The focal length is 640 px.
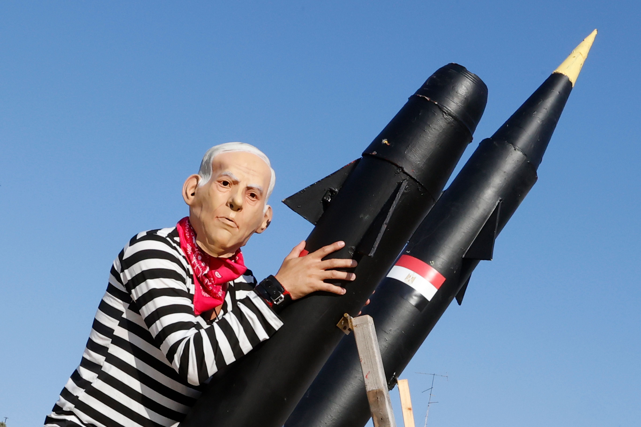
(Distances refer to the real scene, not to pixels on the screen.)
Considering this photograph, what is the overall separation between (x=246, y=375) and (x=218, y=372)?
149 mm

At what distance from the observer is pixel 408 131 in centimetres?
383

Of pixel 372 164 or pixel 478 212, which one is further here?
pixel 478 212

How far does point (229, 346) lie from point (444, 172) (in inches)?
70.8

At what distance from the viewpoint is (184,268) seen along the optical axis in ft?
9.57

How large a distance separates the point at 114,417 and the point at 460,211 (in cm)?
646

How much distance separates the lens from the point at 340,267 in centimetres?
339

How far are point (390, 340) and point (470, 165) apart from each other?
2796mm

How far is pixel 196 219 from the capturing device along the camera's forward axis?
10.4ft

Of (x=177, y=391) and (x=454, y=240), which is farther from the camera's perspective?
(x=454, y=240)

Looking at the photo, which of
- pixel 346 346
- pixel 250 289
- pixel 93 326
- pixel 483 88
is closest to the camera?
pixel 93 326

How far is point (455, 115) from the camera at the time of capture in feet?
12.8

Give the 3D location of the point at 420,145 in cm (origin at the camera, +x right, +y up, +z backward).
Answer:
(59, 40, -377)

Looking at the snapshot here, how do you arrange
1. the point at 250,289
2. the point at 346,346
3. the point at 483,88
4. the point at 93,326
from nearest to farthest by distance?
the point at 93,326 < the point at 250,289 < the point at 483,88 < the point at 346,346

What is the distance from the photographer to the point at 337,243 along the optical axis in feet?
11.2

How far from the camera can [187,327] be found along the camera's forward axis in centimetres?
271

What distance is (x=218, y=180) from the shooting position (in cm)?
320

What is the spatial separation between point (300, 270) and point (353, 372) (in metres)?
4.76

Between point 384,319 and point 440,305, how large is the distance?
88 centimetres

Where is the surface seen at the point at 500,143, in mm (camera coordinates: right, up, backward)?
(2515, 982, -8914)

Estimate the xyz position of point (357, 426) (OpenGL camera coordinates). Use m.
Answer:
(0.43, -2.52, -7.54)

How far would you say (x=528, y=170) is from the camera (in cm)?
884
